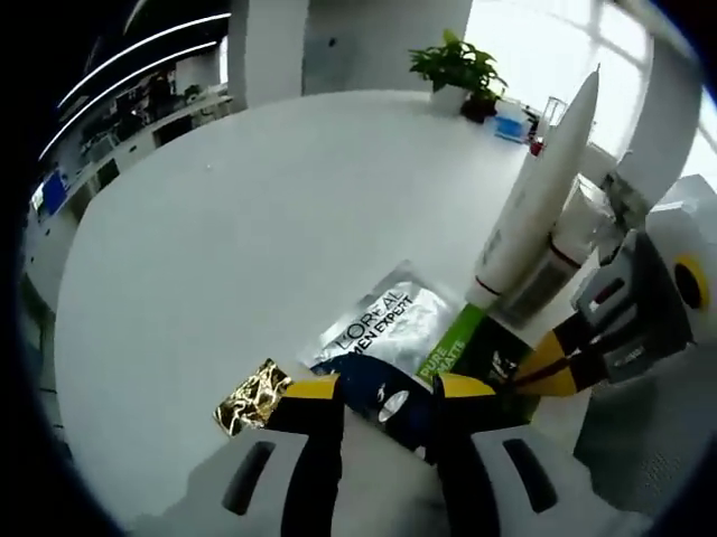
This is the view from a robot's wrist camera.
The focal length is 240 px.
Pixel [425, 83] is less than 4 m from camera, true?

yes

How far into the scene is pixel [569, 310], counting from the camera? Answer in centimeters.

Roughly 19.1 cm.

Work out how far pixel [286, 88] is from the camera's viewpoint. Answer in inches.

Looks like 71.6 in.

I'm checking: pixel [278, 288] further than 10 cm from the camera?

yes

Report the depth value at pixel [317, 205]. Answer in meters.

Around 0.248 m.

